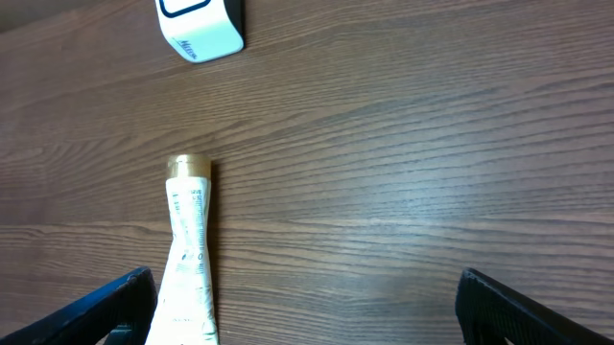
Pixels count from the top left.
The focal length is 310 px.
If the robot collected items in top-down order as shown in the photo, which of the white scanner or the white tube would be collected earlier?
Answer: The white scanner.
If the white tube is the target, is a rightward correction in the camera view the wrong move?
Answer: Yes.
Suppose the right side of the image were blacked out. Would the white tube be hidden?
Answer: No.
